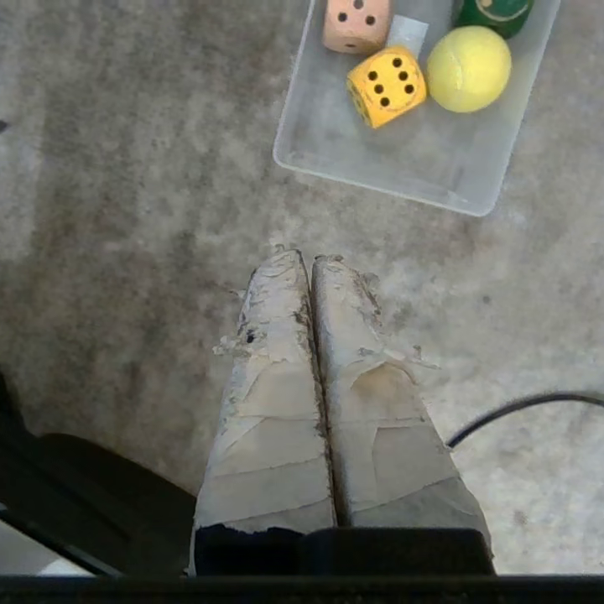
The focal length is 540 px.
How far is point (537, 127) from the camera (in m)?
0.48
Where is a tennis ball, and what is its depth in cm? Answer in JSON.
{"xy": [470, 61], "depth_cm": 41.2}
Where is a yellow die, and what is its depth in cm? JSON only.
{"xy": [387, 85], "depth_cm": 42.8}
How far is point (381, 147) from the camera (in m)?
0.49
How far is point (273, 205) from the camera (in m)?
0.51
